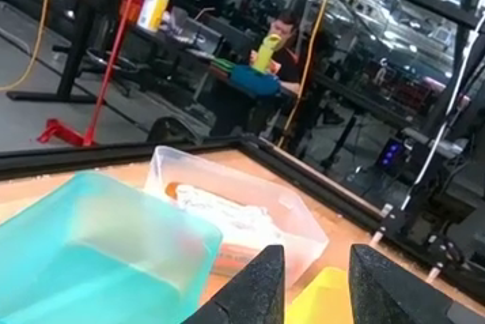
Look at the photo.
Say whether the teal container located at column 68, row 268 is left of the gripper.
yep
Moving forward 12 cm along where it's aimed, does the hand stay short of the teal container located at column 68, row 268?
yep
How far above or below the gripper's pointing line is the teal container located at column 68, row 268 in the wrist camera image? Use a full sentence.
In the end effector frame, the vertical misalignment between the approach axis and the teal container located at column 68, row 268 is 12.6 cm down.
